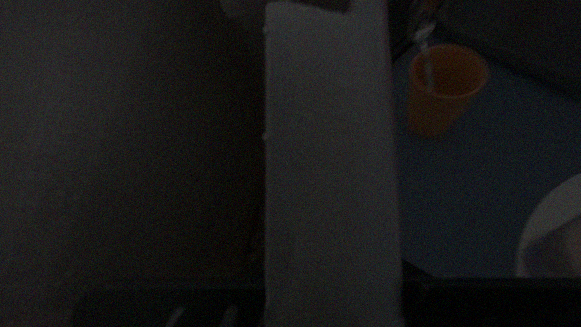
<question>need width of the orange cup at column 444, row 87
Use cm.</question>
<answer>8.1 centimetres</answer>
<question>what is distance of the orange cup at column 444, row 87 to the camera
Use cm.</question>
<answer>37.2 centimetres</answer>
